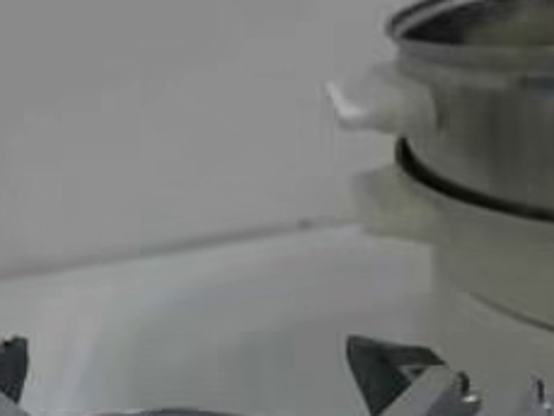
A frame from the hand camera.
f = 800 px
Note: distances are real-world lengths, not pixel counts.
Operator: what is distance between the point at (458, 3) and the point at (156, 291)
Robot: 349 millimeters
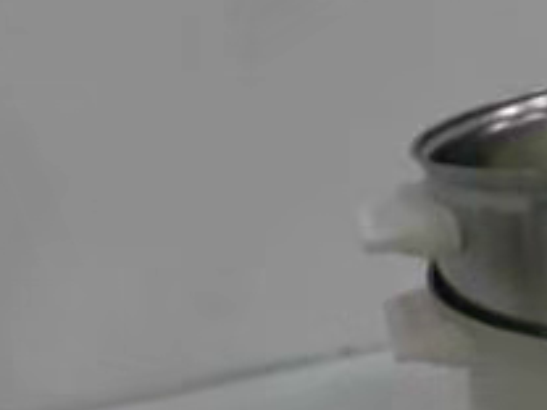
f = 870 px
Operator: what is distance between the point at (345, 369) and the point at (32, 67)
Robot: 367 millimeters
